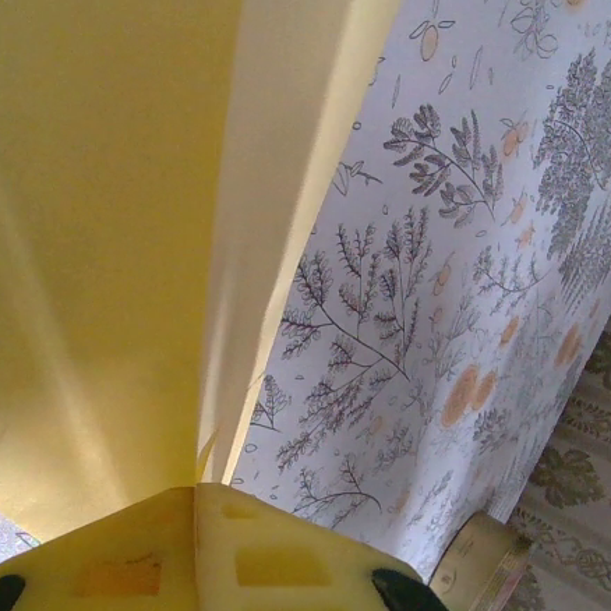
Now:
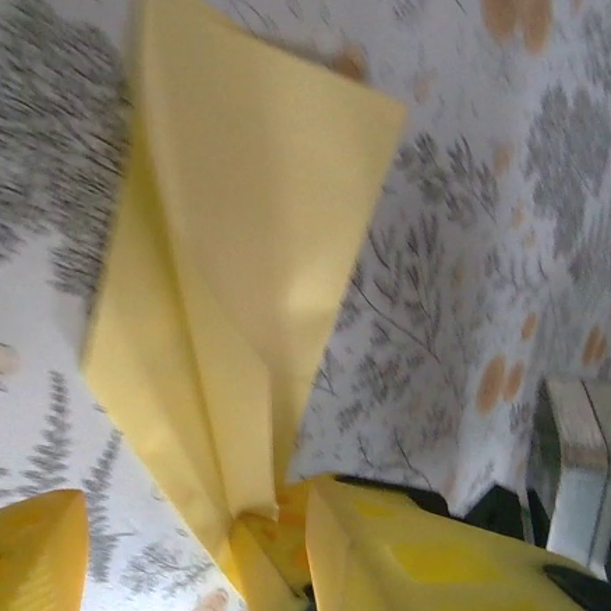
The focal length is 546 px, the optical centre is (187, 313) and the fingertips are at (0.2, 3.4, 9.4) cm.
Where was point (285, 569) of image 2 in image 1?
out of view
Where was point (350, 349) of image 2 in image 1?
[302, 376]
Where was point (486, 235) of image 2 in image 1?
[480, 231]
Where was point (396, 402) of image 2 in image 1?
[352, 428]
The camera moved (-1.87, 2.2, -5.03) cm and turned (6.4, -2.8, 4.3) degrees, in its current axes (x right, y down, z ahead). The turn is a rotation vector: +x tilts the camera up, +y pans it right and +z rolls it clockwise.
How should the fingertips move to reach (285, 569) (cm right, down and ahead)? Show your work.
In image 1: out of view, so can't triangulate
Depth by eye ~ 16.8 cm
Right of the camera = (x - centre x) * depth / focal length = (285 - 187) * 16.8 / 546 = 3.0 cm
Down from the camera = (y - centre y) * depth / focal length = (569 - 313) * 16.8 / 546 = 7.9 cm
Offset = (right, down, depth) - fingertips = (3.0, 7.9, 16.8) - (0.2, 3.4, 9.4) = (2.8, 4.5, 7.4) cm
Between the fingers? no
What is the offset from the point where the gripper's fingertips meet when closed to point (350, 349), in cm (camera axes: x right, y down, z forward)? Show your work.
In image 1: (302, 376)
Lens distortion: small
Without the rotation = (302, 376) rotated by (-6.4, 2.8, -4.3) degrees = (340, 430)
Disparity in y = 430 - 349 = 81 px
Pixels from centre = 430 - 313 = 117 px
Depth = (focal length * move down - pixels from centre * move ahead) / disparity = (546 * 2.2 - 117 * (-5.03)) / 81 = (1201.2 - (-588.51)) / 81 = 1789.71 / 81 = 22.1 cm
Right of the camera = (x - centre x) * depth / focal length = (350 - 187) * 22.1 / 546 = 6.6 cm
Down from the camera = (y - centre y) * depth / focal length = (349 - 313) * 22.1 / 546 = 1.5 cm
Offset = (right, down, depth) - fingertips = (6.6, 1.5, 22.1) - (0.2, 3.4, 9.4) = (6.4, -1.9, 12.7) cm
Between the fingers? no
